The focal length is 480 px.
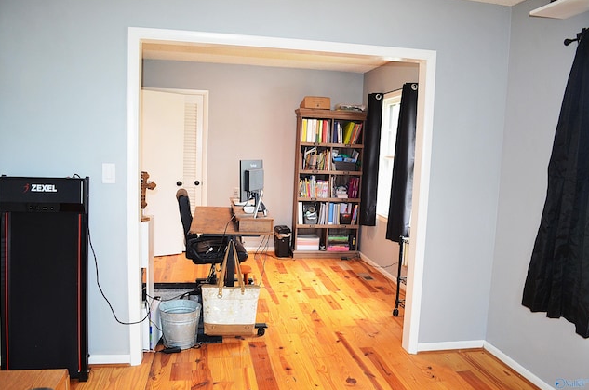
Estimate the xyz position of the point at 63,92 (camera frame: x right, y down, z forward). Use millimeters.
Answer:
(-1346, -597, 2798)

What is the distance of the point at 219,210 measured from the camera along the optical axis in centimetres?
448

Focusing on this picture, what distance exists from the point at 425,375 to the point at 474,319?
66cm

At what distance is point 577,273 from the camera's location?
254 cm

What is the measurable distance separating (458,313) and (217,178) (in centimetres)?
360

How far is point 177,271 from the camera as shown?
5236 mm

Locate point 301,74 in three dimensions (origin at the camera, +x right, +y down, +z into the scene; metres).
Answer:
(0.08, -1.55, 6.19)

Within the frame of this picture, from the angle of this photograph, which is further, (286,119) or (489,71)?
(286,119)

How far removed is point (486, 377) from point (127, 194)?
2.51 metres

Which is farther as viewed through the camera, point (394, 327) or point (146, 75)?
point (146, 75)

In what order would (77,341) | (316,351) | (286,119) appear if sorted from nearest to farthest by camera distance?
(77,341) → (316,351) → (286,119)

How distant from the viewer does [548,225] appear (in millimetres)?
2698

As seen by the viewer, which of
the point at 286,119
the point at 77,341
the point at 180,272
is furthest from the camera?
the point at 286,119

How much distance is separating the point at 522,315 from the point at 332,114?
3.45m

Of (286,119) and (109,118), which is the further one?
(286,119)

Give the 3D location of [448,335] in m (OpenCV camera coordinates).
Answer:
(1.10, 1.00, 3.41)

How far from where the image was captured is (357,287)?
4.90m

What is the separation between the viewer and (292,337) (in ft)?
11.6

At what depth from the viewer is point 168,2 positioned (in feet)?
9.25

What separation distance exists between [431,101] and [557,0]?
3.09 ft

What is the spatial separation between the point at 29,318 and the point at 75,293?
0.29 m

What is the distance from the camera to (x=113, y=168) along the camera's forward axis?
9.44ft

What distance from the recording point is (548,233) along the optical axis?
2.70 m
